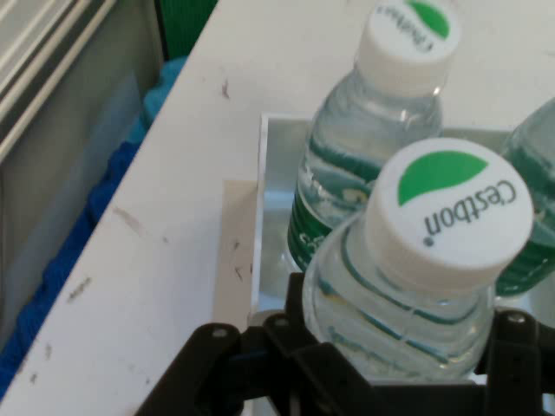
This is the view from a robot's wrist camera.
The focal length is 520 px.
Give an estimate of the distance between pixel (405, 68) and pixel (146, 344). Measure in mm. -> Around 220 mm, point to point.
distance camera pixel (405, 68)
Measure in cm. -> It's roughly 17.3 cm from the lens.
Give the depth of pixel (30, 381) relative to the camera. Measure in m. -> Around 0.295 m.
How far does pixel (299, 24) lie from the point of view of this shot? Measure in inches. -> The depth is 17.9 in.
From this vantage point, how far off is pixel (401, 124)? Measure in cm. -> Approximately 19.7 cm.
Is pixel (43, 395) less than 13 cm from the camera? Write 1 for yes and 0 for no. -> 0
